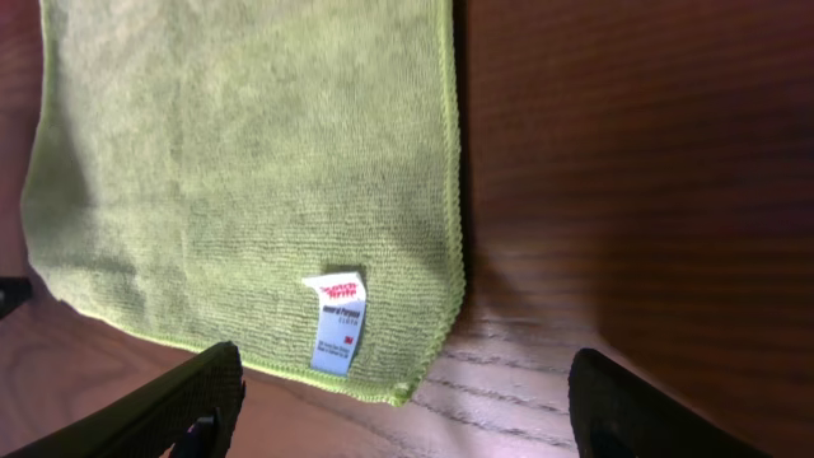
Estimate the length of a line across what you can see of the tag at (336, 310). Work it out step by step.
True size ≈ 3.5 cm
Endpoints: (333, 274), (342, 375)
Size in the image = √((342 - 333)² + (375 - 274)²) = 101 px
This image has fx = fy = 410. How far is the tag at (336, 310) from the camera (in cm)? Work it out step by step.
Distance = focal length × true size / size in the image = 410 × 3.5 / 101 = 14.2 cm
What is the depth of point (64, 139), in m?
0.271
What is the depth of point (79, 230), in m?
0.252
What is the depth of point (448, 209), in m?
0.124
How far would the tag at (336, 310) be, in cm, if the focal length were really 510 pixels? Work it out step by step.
Distance = focal length × true size / size in the image = 510 × 3.5 / 101 = 17.7 cm
